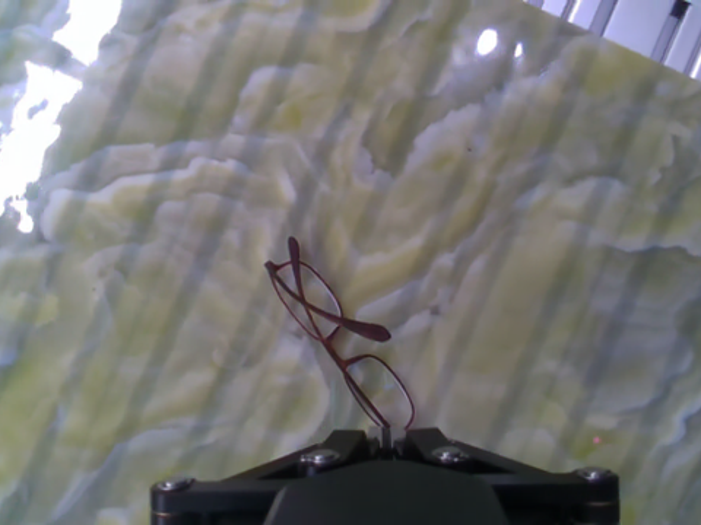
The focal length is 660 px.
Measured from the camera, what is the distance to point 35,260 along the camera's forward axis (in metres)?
0.403

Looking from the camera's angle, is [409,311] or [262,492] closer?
[262,492]

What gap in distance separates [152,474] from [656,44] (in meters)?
0.392

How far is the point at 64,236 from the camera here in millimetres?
402

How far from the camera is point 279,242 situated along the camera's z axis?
394 millimetres

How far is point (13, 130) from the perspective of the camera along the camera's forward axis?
0.403 meters

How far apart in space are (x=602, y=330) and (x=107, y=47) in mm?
336

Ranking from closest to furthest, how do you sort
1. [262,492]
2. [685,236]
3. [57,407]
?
1. [262,492]
2. [685,236]
3. [57,407]

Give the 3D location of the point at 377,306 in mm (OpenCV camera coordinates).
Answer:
(16, 26, 391)

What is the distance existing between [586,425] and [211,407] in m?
0.222

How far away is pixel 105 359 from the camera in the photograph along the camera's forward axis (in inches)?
15.79

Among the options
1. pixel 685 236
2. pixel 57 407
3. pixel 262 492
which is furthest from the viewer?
pixel 57 407

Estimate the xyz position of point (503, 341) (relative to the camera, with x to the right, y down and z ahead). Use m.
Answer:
(0.091, 0.047, 0.387)

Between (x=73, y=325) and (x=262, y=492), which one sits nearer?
(x=262, y=492)

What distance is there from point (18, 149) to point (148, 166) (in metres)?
0.076

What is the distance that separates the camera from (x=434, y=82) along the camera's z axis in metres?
0.387

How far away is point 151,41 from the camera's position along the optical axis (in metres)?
0.397

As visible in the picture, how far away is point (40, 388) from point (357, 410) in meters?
0.186

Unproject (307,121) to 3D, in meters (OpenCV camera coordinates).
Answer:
(-0.025, -0.083, 0.392)

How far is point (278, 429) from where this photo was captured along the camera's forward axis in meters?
0.395

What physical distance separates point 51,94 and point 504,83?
0.872ft

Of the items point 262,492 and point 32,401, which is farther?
point 32,401

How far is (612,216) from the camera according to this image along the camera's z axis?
382 mm
